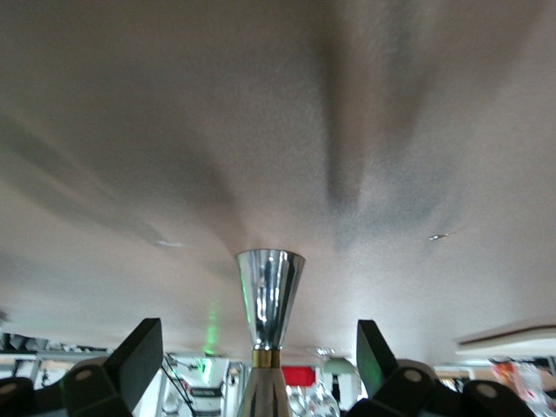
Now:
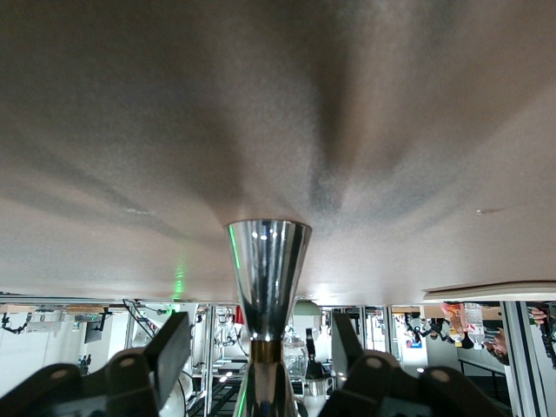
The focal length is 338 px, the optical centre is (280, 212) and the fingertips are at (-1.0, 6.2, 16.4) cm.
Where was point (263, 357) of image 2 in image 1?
[262, 363]
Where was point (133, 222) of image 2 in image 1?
[161, 253]
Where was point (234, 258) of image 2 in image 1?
[241, 283]
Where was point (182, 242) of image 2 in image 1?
[206, 276]
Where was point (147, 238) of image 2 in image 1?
[175, 271]
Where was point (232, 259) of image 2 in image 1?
[239, 284]
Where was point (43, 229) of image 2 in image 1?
[85, 260]
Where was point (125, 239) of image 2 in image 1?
[156, 272]
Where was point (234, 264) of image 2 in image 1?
[241, 288]
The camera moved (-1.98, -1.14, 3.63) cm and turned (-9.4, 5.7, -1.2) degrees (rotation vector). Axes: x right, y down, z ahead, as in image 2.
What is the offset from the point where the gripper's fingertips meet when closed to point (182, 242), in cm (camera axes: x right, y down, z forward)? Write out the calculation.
Same point in image 1: (206, 276)
Lens distortion: small
With the camera's turn undone = (206, 276) rotated by (9.4, -5.7, 1.2) degrees = (171, 219)
Shift in y = 219 − 242 = -23 px
Pixels from centre = 219 − 212 = 7 px
Depth = (focal length × move down − pixels from centre × move ahead) ÷ shift = (338 × (-1.14) − 7 × 3.63) ÷ (-23) = (-385.32 − 25.41) ÷ (-23) = -410.73 ÷ (-23) = 17.9 cm
Right of the camera = (x − centre x) × depth ÷ focal length = (182 − 280) × 17.9 ÷ 338 = -5.2 cm
Down from the camera = (y − centre y) × depth ÷ focal length = (242 − 212) × 17.9 ÷ 338 = 1.6 cm
From the fingertips = (right, down, depth) − fingertips = (-5.2, 1.6, 17.9) − (-1.0, 6.2, 16.4) = (-4.2, -4.6, 1.5) cm
Would closing now pinch that exact spot? no
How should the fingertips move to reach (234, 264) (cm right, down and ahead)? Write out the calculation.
Same point in image 1: (241, 288)
Lens distortion: small
With the camera's turn undone = (241, 288) rotated by (9.4, -5.7, 1.2) degrees = (207, 231)
Shift in y = 231 − 264 = -33 px
Pixels from centre = 231 − 212 = 19 px
Depth = (focal length × move down − pixels from centre × move ahead) ÷ shift = (338 × (-1.14) − 19 × 3.63) ÷ (-33) = (-385.32 − 68.97) ÷ (-33) = -454.29 ÷ (-33) = 13.8 cm
Right of the camera = (x − centre x) × depth ÷ focal length = (234 − 280) × 13.8 ÷ 338 = -1.9 cm
Down from the camera = (y − centre y) × depth ÷ focal length = (264 − 212) × 13.8 ÷ 338 = 2.1 cm
From the fingertips = (right, down, depth) − fingertips = (-1.9, 2.1, 13.8) − (-1.0, 6.2, 16.4) = (-0.9, -4.1, -2.6) cm
Would closing now pinch that exact spot? no
